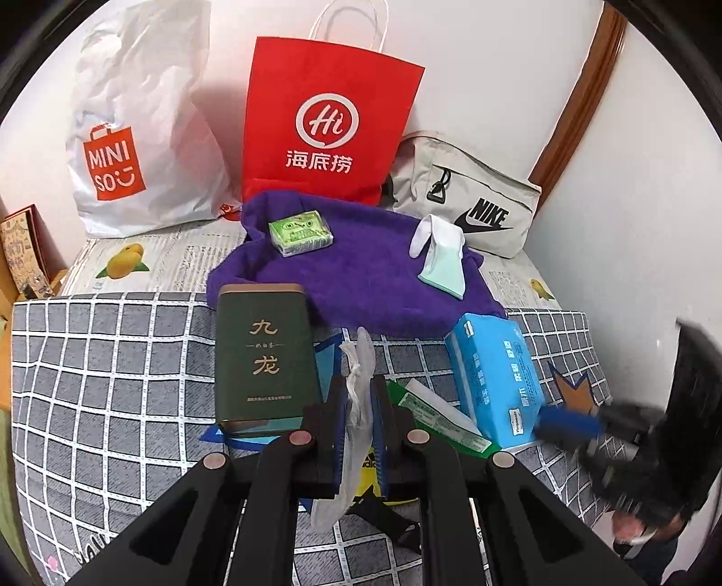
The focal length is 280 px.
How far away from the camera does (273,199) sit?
37.1 centimetres

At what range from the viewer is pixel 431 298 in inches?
14.35

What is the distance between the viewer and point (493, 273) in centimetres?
47.0

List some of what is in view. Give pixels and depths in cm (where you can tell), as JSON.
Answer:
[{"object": "white-and-mint sock", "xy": [440, 253], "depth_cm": 36.6}, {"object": "purple towel", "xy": [352, 280], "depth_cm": 34.6}, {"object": "green-and-white packet", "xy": [438, 419]}, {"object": "green packet", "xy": [301, 233], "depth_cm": 33.8}, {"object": "checked blanket", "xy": [113, 370]}, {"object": "thin clear plastic bag", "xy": [357, 406]}]

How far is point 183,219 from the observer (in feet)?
1.020

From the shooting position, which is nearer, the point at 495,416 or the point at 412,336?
the point at 495,416

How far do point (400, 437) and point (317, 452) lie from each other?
27mm

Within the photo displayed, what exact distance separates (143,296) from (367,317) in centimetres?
24.6

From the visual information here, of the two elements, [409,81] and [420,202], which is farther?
[420,202]

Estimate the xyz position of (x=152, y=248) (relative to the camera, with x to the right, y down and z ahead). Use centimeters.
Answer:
(-27.9, -8.9, 29.6)

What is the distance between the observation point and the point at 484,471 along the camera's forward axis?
0.218 feet

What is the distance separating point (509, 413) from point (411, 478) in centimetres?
20.8

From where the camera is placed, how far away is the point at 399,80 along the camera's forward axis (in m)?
0.272

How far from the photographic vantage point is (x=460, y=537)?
1.64 inches

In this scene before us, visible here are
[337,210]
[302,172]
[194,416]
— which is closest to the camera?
[194,416]

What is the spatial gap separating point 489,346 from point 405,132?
17.05 inches

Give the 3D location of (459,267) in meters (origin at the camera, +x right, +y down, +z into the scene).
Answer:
(0.147, -0.064, 0.371)

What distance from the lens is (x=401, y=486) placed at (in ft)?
0.217
